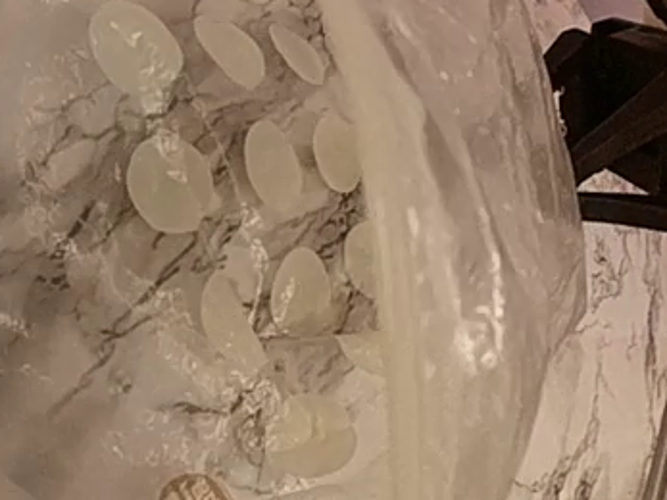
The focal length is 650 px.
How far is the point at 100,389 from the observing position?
6.07 inches

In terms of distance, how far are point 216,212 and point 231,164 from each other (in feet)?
0.06

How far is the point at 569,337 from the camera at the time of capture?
13.25 inches

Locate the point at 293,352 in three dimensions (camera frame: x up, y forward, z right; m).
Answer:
(-0.032, 0.202, -0.012)

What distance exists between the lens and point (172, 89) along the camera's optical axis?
200 millimetres

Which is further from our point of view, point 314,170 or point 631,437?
point 631,437

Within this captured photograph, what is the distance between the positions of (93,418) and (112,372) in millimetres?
13

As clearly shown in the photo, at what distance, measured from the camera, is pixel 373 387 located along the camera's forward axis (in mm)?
222

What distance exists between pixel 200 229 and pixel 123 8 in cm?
7.9

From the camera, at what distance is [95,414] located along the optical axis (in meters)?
0.15

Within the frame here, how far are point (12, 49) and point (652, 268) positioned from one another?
1.557 feet

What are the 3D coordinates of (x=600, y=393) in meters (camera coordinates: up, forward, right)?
(-0.082, 0.347, 0.155)

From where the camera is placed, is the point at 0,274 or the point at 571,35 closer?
the point at 0,274

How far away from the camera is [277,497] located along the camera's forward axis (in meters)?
0.18

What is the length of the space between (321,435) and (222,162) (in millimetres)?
93

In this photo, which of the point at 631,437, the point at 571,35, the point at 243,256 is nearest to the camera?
the point at 243,256

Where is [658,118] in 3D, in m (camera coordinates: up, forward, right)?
(0.045, 0.211, 0.117)

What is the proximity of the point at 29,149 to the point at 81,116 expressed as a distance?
2.1 cm

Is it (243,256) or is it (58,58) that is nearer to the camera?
(58,58)

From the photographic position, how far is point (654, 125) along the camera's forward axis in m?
0.21

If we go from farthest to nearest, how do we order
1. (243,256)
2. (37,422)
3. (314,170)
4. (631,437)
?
(631,437) → (314,170) → (243,256) → (37,422)

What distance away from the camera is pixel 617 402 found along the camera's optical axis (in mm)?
362

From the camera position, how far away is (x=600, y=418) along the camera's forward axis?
0.34m
